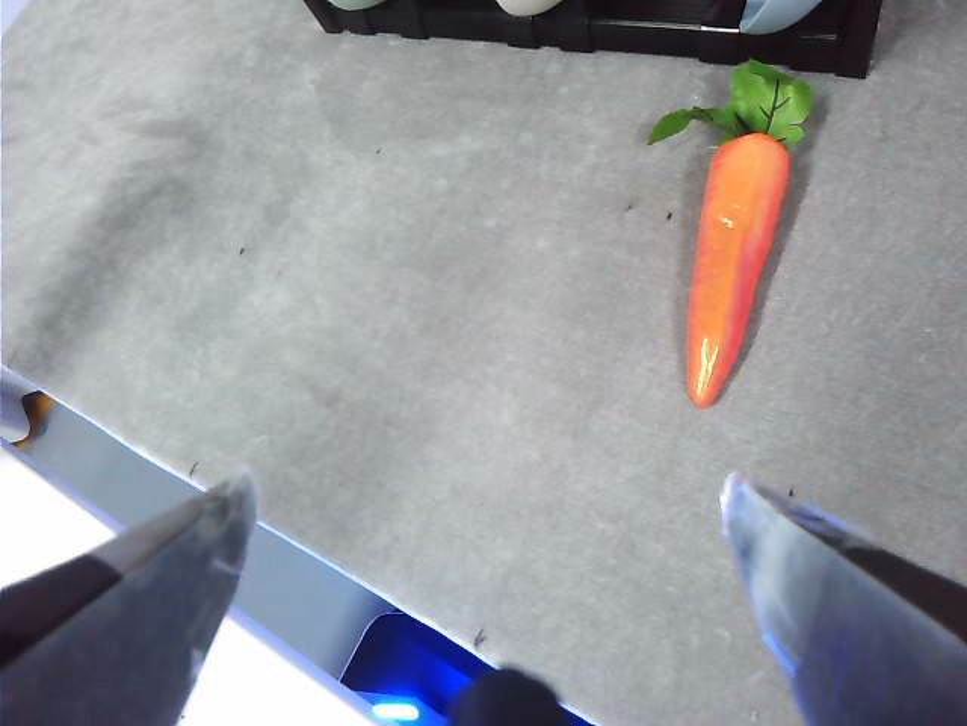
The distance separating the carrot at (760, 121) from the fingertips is 0.302 meters.
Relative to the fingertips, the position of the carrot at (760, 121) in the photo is higher.
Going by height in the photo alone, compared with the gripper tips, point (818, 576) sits lower.
